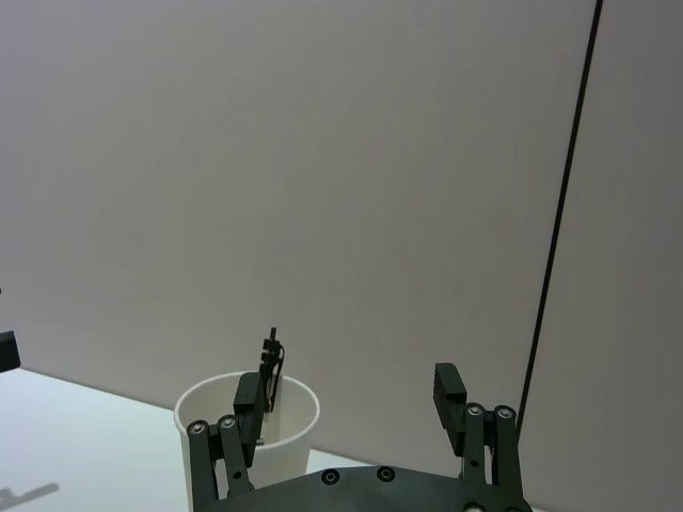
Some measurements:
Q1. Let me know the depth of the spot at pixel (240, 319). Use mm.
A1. Approximately 394 mm

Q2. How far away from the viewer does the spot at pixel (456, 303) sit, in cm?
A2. Approximately 33.2 cm

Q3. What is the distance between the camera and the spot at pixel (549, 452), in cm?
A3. Approximately 33.6 cm

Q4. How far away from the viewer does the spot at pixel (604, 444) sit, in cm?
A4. Approximately 32.2 cm

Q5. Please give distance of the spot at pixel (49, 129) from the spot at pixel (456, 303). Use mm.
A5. Approximately 417 mm

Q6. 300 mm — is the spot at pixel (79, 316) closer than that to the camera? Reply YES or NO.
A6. NO

